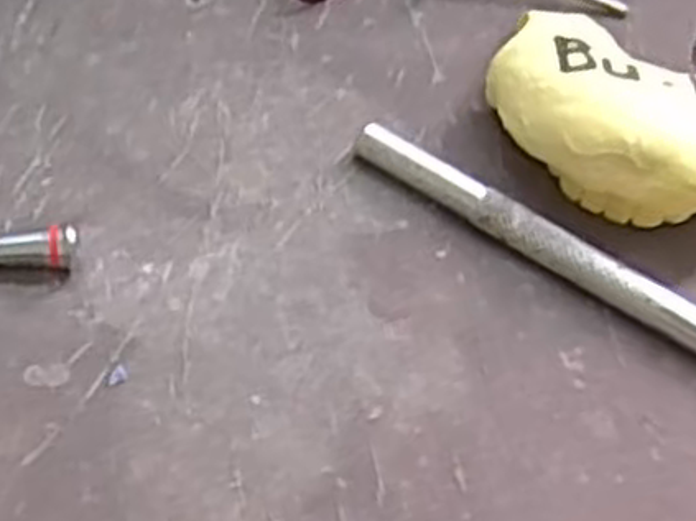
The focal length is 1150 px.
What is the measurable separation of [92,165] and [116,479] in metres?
0.07

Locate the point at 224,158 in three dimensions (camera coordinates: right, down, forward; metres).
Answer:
(-0.026, -0.021, 0.237)

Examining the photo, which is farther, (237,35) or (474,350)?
(237,35)

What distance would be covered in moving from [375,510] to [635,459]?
5.0 cm

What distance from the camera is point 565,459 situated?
215mm

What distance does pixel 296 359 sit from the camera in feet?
0.71

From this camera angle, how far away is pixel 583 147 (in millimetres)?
227

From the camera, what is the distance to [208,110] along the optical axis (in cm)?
24.3

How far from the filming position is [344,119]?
0.814ft

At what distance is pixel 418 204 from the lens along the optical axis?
23.9cm

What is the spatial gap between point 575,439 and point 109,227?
3.82 inches

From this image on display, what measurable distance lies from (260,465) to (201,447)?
11 millimetres

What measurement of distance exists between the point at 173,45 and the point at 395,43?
5.1 cm

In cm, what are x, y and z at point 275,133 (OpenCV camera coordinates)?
(-1.6, -2.7, 24.3)

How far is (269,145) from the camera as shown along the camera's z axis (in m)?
0.24

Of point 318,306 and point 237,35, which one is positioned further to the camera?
point 237,35

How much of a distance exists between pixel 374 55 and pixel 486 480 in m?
0.10

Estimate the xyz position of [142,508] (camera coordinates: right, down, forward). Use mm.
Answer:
(-35, 42, 196)

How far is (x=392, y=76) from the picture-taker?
0.26 metres

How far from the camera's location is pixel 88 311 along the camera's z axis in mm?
214

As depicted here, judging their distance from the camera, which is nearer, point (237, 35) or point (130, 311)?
point (130, 311)
